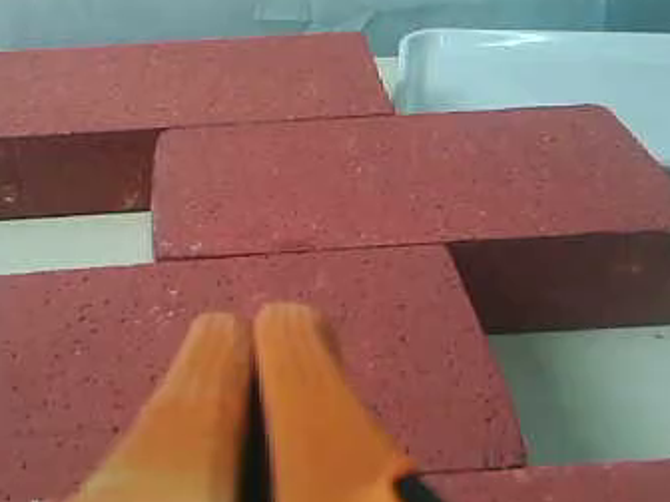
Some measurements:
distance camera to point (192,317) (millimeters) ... 373
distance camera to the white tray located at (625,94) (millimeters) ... 639
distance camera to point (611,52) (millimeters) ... 689
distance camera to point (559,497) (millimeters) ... 303
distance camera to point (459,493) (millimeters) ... 303
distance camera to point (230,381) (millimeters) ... 99
